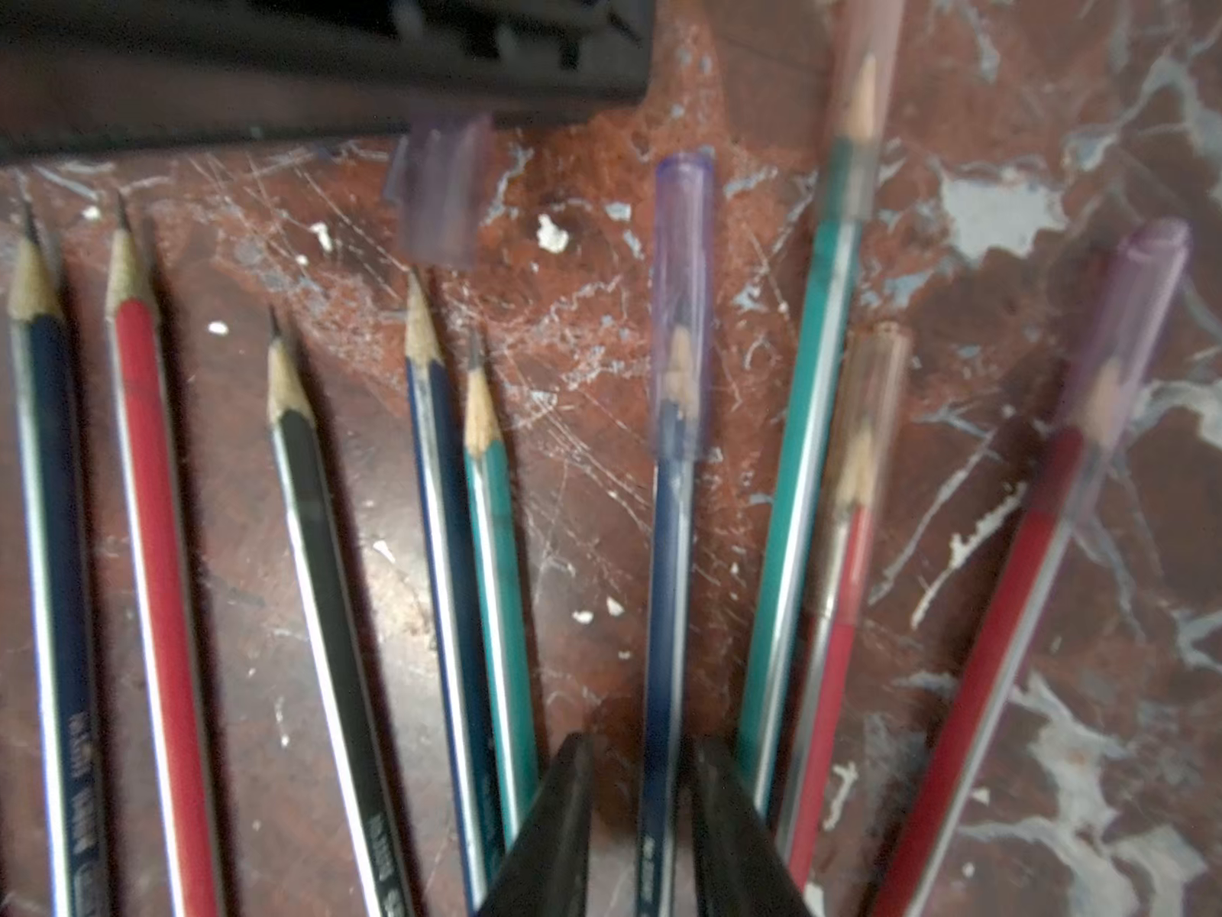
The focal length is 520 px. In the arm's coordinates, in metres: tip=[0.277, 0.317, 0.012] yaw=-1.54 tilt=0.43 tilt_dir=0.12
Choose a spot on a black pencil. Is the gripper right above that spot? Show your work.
Black pencil: at (290, 415)
Where the gripper would land: (643, 756)
Error right in the picture ≈ -0.062 m
Error up in the picture ≈ 0.058 m
Picture right, in the arm's axes = (cos(yaw), sin(yaw)) = (cos(-1.54), sin(-1.54)) = (0.031, -1.000)
Picture up, in the arm's axes = (-sin(yaw), cos(yaw)) = (1.000, 0.031)
Move = error right · picture right + error up · picture up = -0.062 · (0.031, -1.000) + 0.058 · (1.000, 0.031) = (0.056, 0.064) m
New position = tip + move = (0.277, 0.317) + (0.056, 0.064) = (0.333, 0.381) m
Length of the move = √(0.056² + 0.064²) = 0.085 m
Lined up (within 0.02 m)? 0.085 ≥ 0.02, so no
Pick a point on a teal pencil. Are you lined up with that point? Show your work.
Teal pencil: at (489, 488)
Where the gripper would land: (643, 756)
Error right in the picture ≈ -0.028 m
Error up in the picture ≈ 0.046 m
Picture right, in the arm's axes = (cos(yaw), sin(yaw)) = (cos(-1.54), sin(-1.54)) = (0.031, -1.000)
Picture up, in the arm's axes = (-sin(yaw), cos(yaw)) = (1.000, 0.031)
Move = error right · picture right + error up · picture up = -0.028 · (0.031, -1.000) + 0.046 · (1.000, 0.031) = (0.045, 0.029) m
New position = tip + move = (0.277, 0.317) + (0.045, 0.029) = (0.322, 0.346) m
Length of the move = √(0.045² + 0.029²) = 0.054 m
Lined up (within 0.02 m)? 0.054 ≥ 0.02, so no
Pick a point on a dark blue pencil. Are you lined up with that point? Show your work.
Dark blue pencil: at (40, 332)
Where the gripper would land: (643, 756)
Error right in the picture ≈ -0.109 m
Error up in the picture ≈ 0.071 m
Picture right, in the arm's axes = (cos(yaw), sin(yaw)) = (cos(-1.54), sin(-1.54)) = (0.031, -1.000)
Picture up, in the arm's axes = (-sin(yaw), cos(yaw)) = (1.000, 0.031)
Move = error right · picture right + error up · picture up = -0.109 · (0.031, -1.000) + 0.071 · (1.000, 0.031) = (0.068, 0.111) m
New position = tip + move = (0.277, 0.317) + (0.068, 0.111) = (0.345, 0.428) m
Length of the move = √(0.068² + 0.111²) = 0.130 m
Lined up (within 0.02 m)? 0.130 ≥ 0.02, so no
